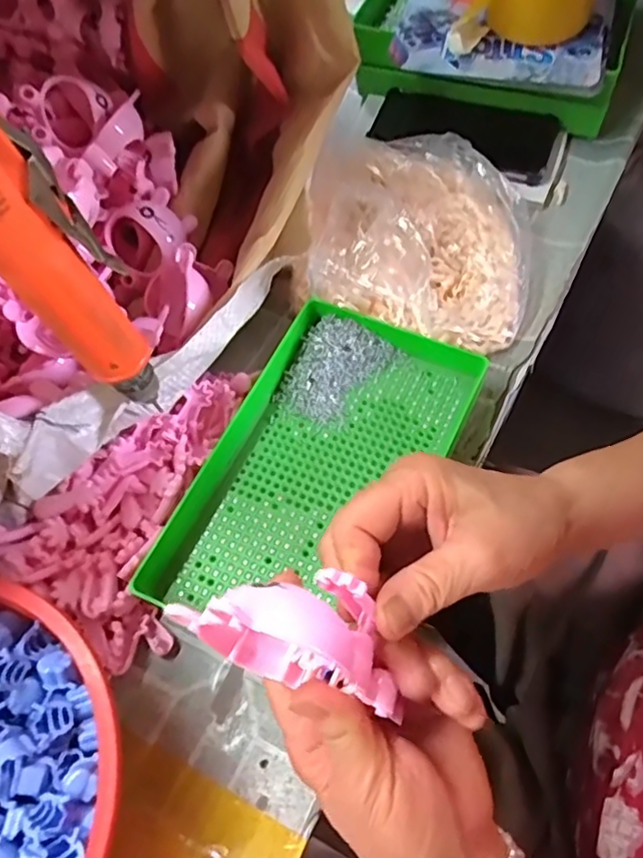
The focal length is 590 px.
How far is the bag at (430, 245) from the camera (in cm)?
46.4
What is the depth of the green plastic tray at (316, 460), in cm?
40.6
